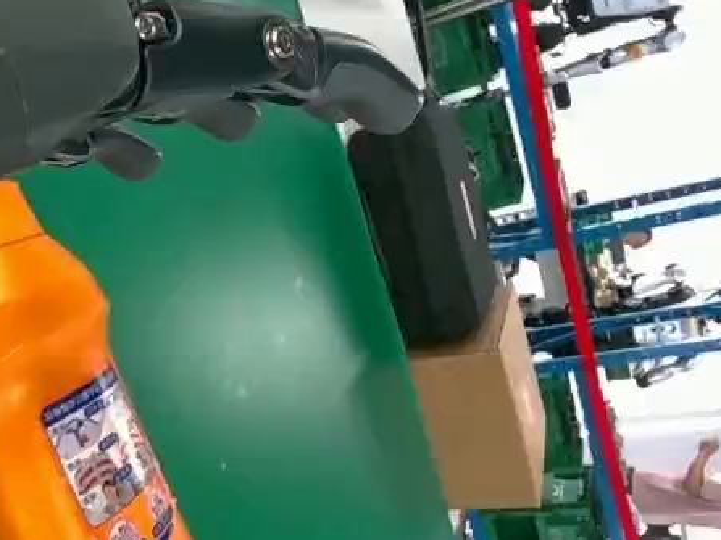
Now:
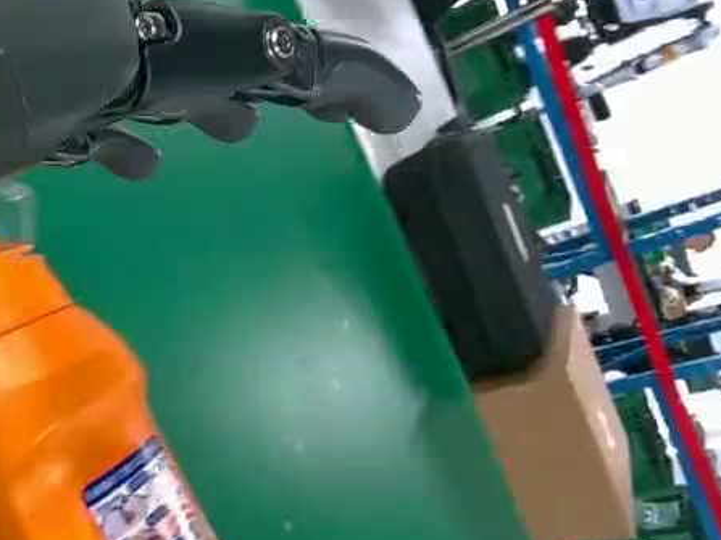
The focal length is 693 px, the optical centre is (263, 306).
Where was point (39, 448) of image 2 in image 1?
[2, 368]
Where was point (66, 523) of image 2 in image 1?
[24, 440]
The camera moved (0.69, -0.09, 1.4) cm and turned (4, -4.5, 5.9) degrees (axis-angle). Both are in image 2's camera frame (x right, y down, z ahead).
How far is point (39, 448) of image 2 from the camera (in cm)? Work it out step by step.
Same point in image 1: (2, 368)
Lens distortion: small
With the camera's turn undone = (2, 368) rotated by (-4, 4.5, -5.9) degrees = (70, 438)
Parallax in x = 70 - 39 = 31 px
Pixels from centre = 70 - 263 = -193 px
Depth = (focal length * move right - pixels from centre * move ahead) / parallax = (693 * 0.69 - (-193) * 1.4) / 31 = (478.17 - (-270.2)) / 31 = 748.37 / 31 = 24.1 cm
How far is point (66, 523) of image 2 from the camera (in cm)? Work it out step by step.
Same point in image 1: (24, 440)
Lens distortion: small
With the camera's turn undone = (24, 440) rotated by (-4, 4.5, -5.9) degrees = (97, 508)
Parallax in x = 97 - 66 = 31 px
Pixels from centre = 97 - 263 = -166 px
Depth = (focal length * move right - pixels from centre * move ahead) / parallax = (693 * 0.69 - (-166) * 1.4) / 31 = (478.17 - (-232.4)) / 31 = 710.57 / 31 = 22.9 cm
